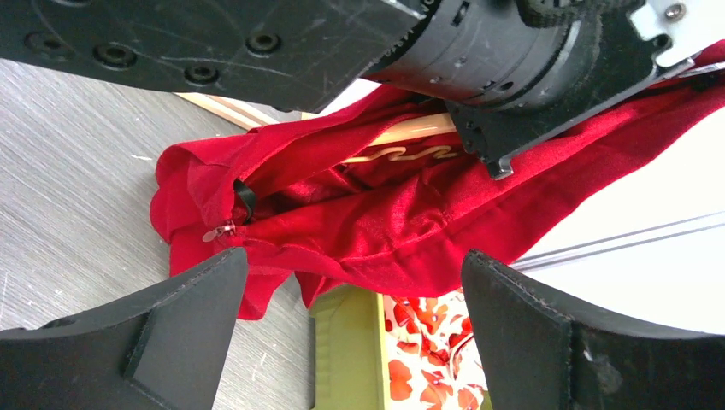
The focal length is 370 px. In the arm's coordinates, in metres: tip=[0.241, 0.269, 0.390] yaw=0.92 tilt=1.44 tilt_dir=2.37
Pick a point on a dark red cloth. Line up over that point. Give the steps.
Dark red cloth: pixel (374, 225)
Spot straight below the gripper: (113, 356)
Gap right in the picture ≈ 0.063 m
Gap up in the picture ≈ 0.053 m
Picture right, in the arm's axes = (cos(yaw), sin(yaw)) = (cos(0.92), sin(0.92)) = (0.606, 0.796)
Picture up, in the arm's axes = (-sin(yaw), cos(yaw)) = (-0.796, 0.606)
Move = gap right * picture right + gap up * picture up = 0.063 * (0.606, 0.796) + 0.053 * (-0.796, 0.606) = (-0.004, 0.082) m
Goal = tip + move = (0.241, 0.269) + (-0.004, 0.082) = (0.237, 0.351) m
Distance to move = sqrt((-0.004)^2 + 0.082^2) = 0.082 m
Lined up before moving (within 0.02 m)? 0.082 >= 0.02, so no
